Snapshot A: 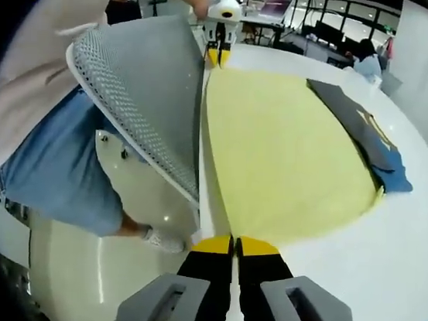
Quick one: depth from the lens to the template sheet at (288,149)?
19.0 cm
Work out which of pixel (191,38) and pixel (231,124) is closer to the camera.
pixel (231,124)
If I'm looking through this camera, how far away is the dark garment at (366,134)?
22.0 cm
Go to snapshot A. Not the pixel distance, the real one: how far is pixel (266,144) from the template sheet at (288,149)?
3.1 cm
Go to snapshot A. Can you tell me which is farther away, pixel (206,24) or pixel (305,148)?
pixel (206,24)
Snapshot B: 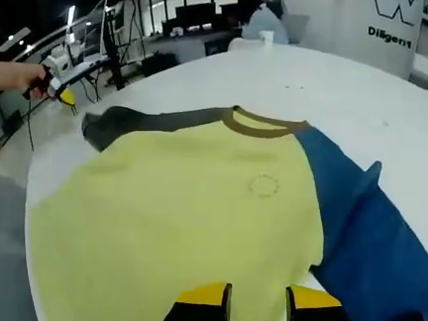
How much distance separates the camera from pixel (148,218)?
20.9 cm
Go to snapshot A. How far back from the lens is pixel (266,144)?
19.5 cm
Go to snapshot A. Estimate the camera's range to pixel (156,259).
86.1 cm
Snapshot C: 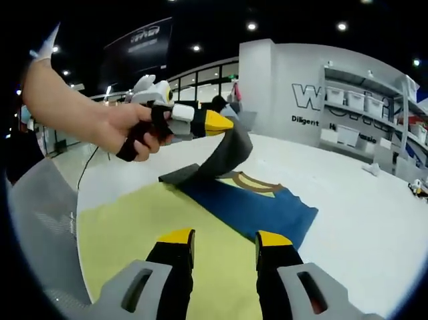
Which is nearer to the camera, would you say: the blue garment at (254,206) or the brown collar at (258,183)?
the blue garment
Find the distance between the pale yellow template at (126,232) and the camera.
18.1 cm
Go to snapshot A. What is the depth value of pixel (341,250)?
10.9 cm
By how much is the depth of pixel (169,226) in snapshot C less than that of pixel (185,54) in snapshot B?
202.5 cm
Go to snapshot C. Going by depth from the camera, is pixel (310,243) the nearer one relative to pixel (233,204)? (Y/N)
Y
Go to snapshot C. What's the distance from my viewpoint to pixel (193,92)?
426.3 cm
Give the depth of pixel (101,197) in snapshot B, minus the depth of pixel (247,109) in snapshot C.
-229.9 cm
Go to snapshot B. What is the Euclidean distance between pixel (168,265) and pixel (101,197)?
14.4 cm
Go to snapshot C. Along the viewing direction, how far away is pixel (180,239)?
8.6 cm
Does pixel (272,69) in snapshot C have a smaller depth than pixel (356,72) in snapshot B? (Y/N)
N
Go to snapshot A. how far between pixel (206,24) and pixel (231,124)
28.4 cm
